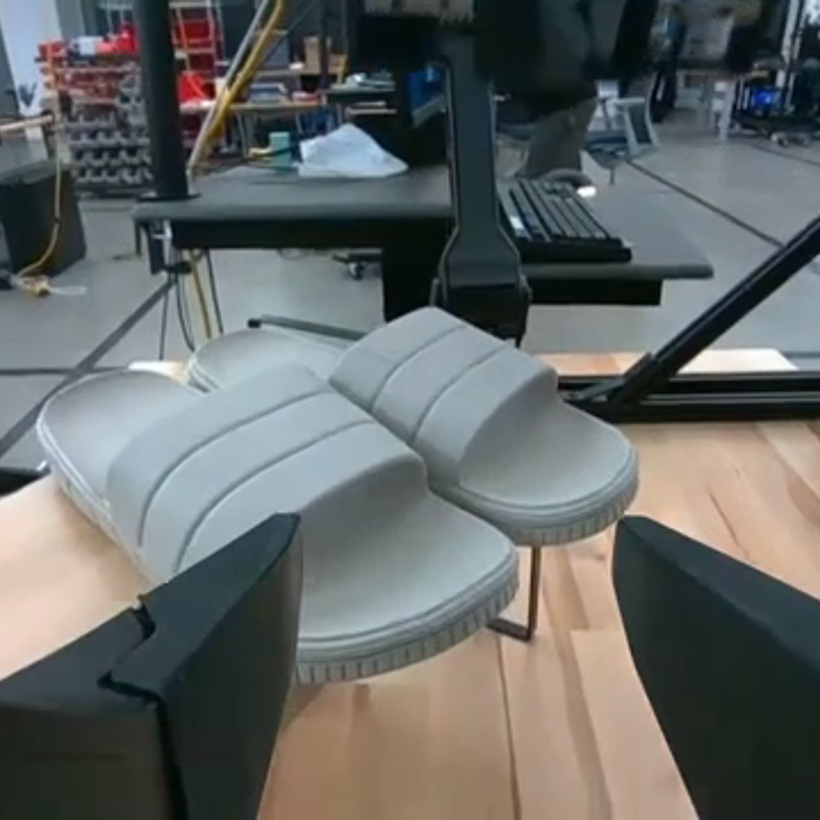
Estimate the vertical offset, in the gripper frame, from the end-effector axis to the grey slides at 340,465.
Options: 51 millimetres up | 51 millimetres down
51 millimetres down

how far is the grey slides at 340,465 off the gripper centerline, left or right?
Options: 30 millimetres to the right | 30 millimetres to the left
30 millimetres to the left

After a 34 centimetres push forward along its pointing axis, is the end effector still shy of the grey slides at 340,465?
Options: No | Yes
No

